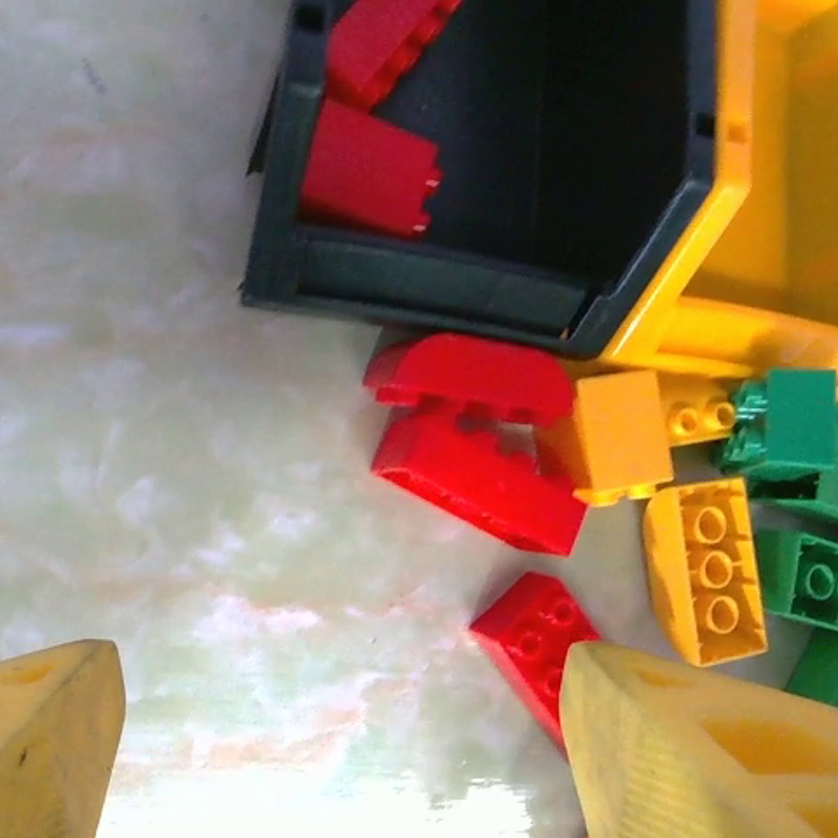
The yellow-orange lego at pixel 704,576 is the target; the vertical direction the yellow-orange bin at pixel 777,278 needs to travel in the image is down.
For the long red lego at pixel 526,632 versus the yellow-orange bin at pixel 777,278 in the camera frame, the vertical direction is down.
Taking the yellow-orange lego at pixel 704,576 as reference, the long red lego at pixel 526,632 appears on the left side in the photo.
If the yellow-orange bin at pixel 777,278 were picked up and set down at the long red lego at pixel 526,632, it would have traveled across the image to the left.
